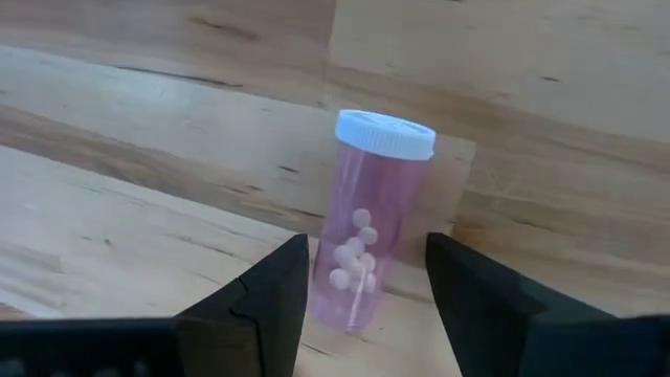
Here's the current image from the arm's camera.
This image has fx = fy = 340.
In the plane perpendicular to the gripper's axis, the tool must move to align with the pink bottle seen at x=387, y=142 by 0 centimeters to the right and 4 centimeters up.
